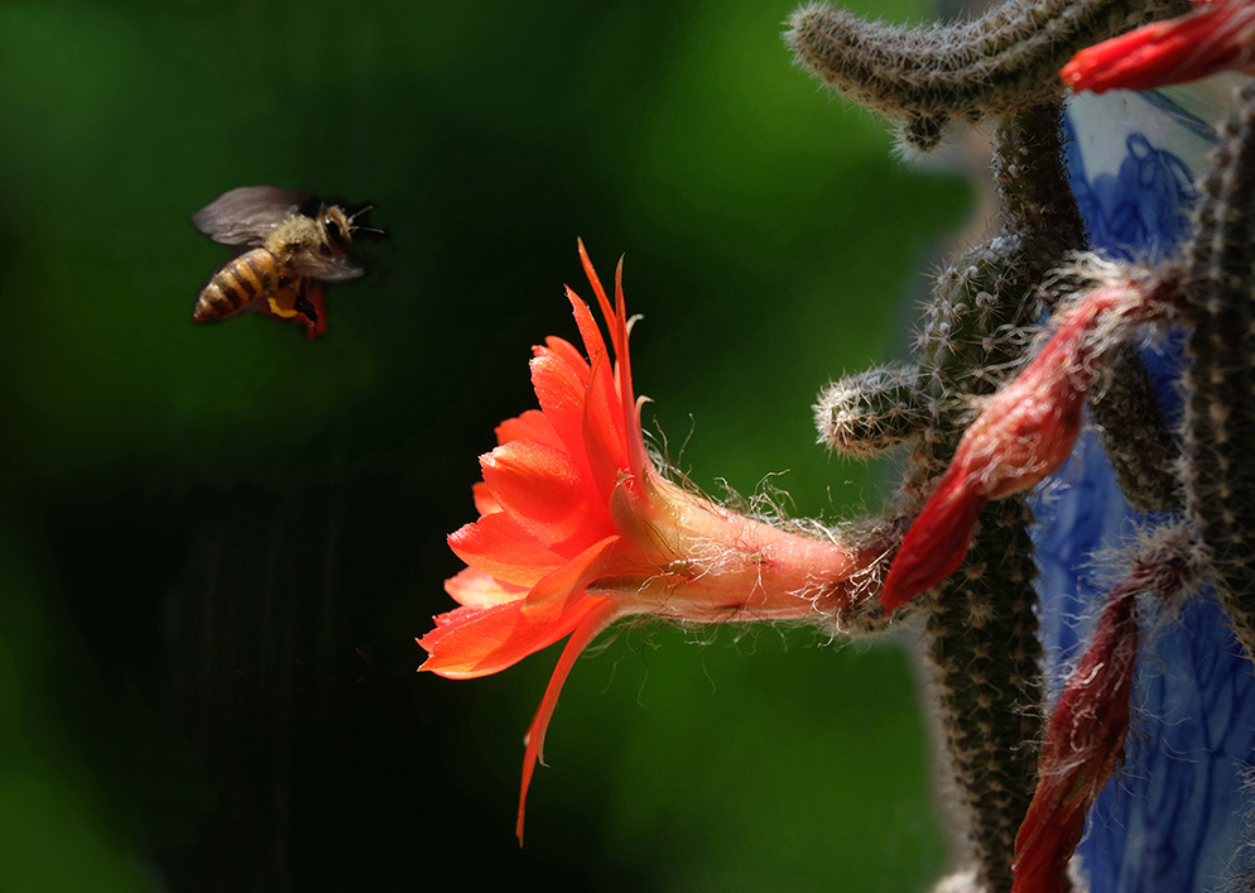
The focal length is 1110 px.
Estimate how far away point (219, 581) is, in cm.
9.2
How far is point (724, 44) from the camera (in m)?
0.095
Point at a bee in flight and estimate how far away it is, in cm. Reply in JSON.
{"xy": [275, 255], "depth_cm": 8.1}
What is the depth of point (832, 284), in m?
0.099
